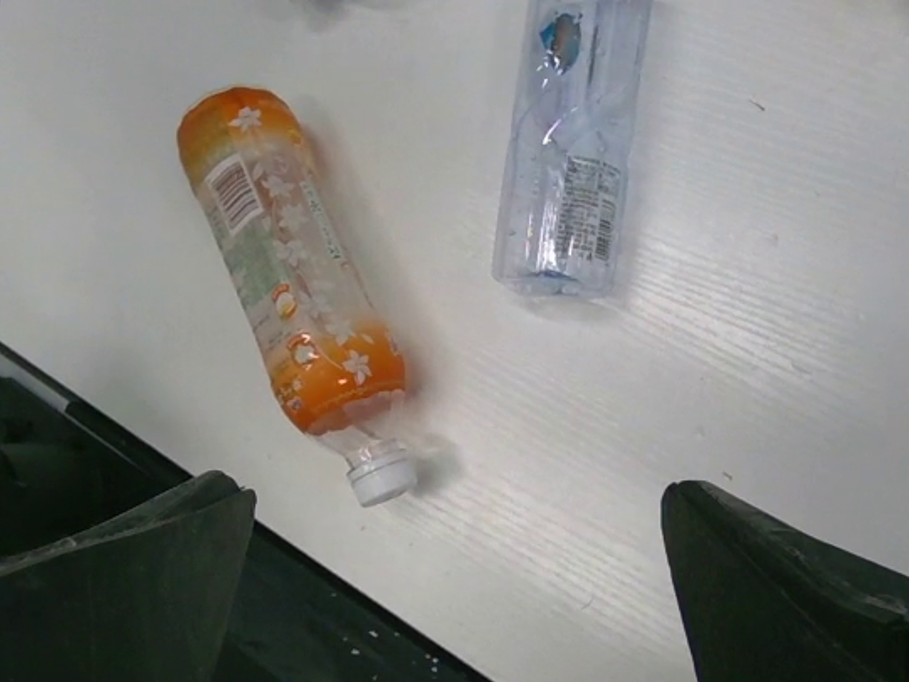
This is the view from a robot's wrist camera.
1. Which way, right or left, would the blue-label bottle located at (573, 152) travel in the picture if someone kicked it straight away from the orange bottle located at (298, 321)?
right
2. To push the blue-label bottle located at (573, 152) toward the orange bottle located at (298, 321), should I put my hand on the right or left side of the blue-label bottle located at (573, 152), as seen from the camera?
right
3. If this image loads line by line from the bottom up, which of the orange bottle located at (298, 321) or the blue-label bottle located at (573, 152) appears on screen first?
the orange bottle
